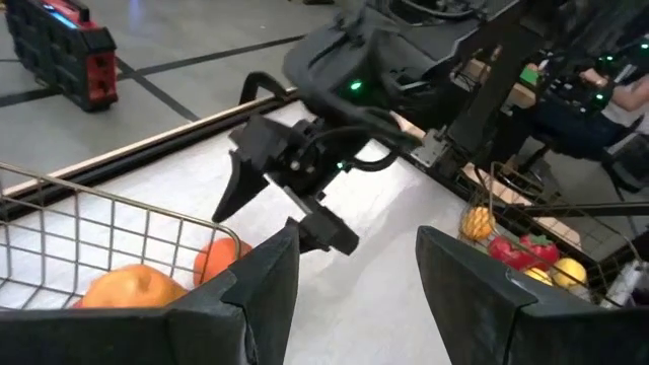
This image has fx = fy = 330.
**Question:** I'm trying to tell which is farther from the camera, the surface at column 633, row 177 or the surface at column 43, row 91.
**Answer:** surface at column 633, row 177

**Question:** I'm trying to tell which is farther from the camera, the surface at column 214, row 66 or the surface at column 633, row 272.
**Answer:** surface at column 214, row 66

**Question:** I'm trying to tell which is farther from the camera, the surface at column 226, row 71 or the surface at column 221, row 312.
**Answer:** surface at column 226, row 71

**Question:** How much distance separates the camera from the surface at column 156, row 20? (Unit: metres)
**Answer:** 2.54

**Question:** I'm wondering how far the surface at column 633, row 177 is from the surface at column 633, row 272. (Unit: metres)
**Answer:** 3.82

